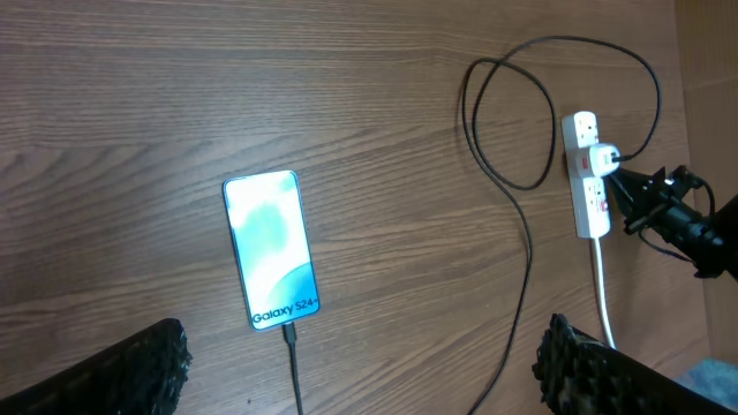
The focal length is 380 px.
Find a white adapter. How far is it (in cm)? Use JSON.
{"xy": [590, 156], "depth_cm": 57.3}
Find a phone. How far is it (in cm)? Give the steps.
Pixel: (262, 195)
Opposite edges: (258, 174), (285, 322)
Apparent span = sqrt((285 - 258)^2 + (322 - 174)^2) = 150 px
Physical span: about 15.7 cm
Depth = focal length * physical span / apparent span = 380 * 15.7 / 150 = 39.8 cm
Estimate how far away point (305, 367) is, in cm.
41.3
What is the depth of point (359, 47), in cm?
45.1
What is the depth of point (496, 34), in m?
0.553
